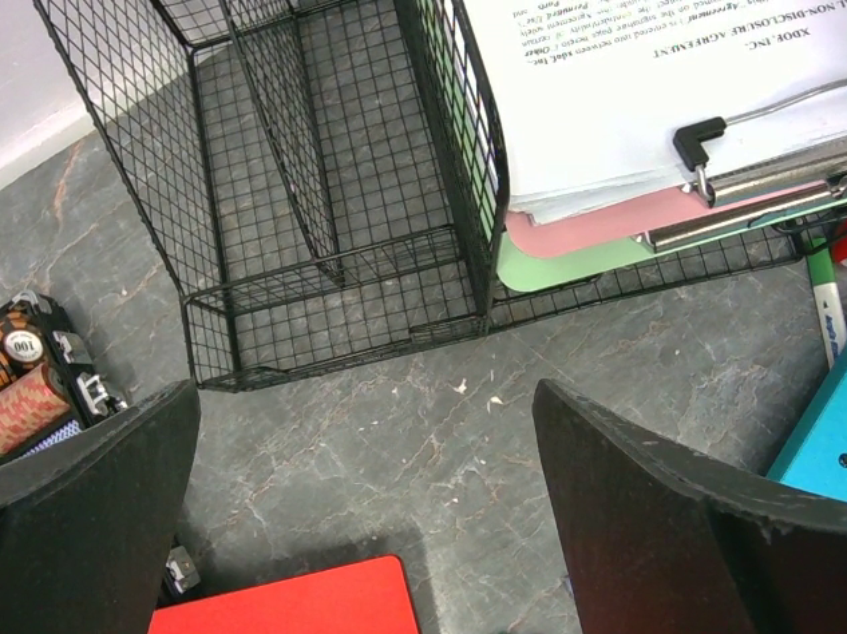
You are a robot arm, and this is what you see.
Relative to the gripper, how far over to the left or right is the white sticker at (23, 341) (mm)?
264 mm to the left, approximately.
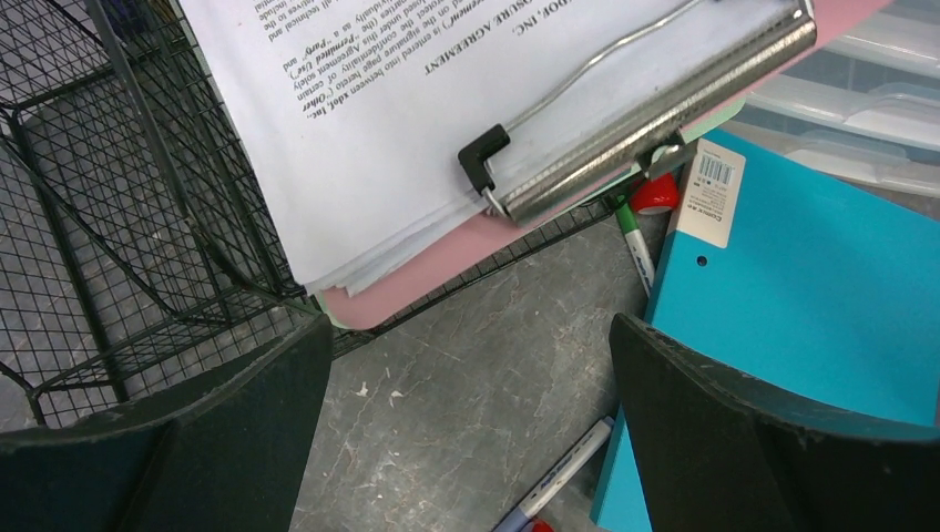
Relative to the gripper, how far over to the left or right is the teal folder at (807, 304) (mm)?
252 mm to the right, approximately.
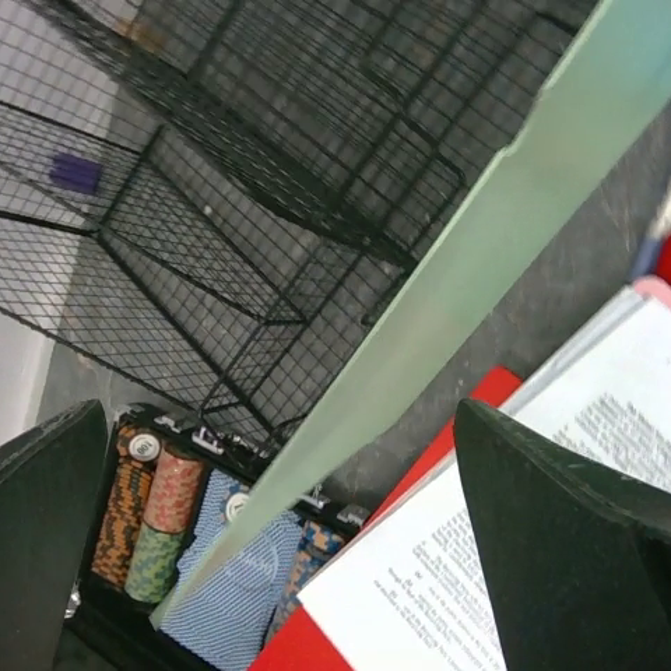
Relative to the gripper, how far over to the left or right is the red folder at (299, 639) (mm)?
12 mm to the right, approximately.
